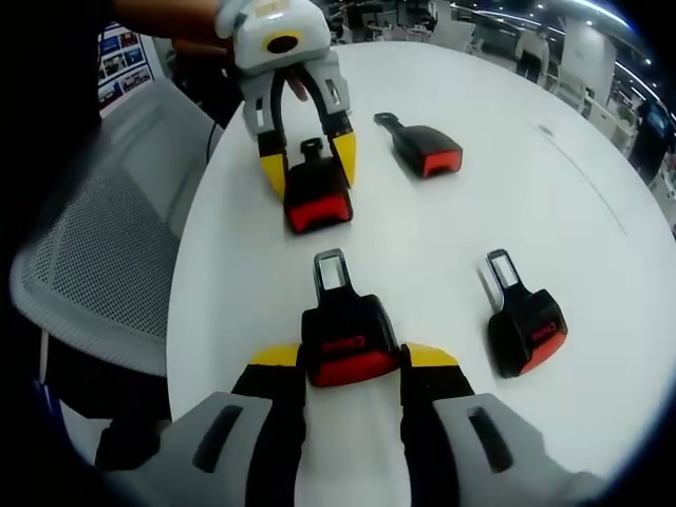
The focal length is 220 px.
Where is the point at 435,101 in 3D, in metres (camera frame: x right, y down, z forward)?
(0.162, -0.265, 0.313)

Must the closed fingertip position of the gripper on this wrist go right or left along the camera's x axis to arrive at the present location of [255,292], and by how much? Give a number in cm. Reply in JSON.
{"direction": "left", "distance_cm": 7.3}

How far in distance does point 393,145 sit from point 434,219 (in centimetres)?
11.9

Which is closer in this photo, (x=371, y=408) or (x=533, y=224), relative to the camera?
(x=371, y=408)

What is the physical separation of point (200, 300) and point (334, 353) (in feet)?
0.430

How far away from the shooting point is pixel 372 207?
0.617ft

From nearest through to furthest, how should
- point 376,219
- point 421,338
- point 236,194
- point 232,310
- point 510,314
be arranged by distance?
point 510,314 → point 421,338 → point 232,310 → point 376,219 → point 236,194

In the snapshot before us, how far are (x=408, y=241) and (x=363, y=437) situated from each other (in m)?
0.140

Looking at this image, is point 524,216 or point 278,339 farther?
point 524,216

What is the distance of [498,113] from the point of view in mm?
287

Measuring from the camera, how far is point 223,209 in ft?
0.714

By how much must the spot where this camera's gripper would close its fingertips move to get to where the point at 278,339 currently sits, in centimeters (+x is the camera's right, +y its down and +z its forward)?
(-4.9, -0.1, 1.1)

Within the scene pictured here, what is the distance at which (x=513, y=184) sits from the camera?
0.186 metres

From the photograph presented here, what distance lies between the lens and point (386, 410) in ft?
0.342

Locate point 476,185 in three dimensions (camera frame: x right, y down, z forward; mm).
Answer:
(131, -64, 189)

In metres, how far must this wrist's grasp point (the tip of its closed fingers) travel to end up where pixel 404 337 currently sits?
0.033

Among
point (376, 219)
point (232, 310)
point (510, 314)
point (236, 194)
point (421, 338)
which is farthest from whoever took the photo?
point (236, 194)

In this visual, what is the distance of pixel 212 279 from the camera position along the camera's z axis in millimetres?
169

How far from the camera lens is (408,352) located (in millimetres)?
95

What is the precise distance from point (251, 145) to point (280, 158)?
0.533ft

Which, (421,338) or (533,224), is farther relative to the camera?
(533,224)

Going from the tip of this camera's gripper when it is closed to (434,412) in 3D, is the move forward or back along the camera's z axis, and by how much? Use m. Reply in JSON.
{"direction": "back", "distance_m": 0.075}

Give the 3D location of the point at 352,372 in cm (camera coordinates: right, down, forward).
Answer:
(0.3, 6.3, 10.2)

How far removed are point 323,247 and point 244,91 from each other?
15.9 centimetres

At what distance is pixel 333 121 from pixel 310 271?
0.432 feet

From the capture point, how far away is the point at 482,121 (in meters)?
0.265

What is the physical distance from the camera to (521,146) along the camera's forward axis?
226 millimetres
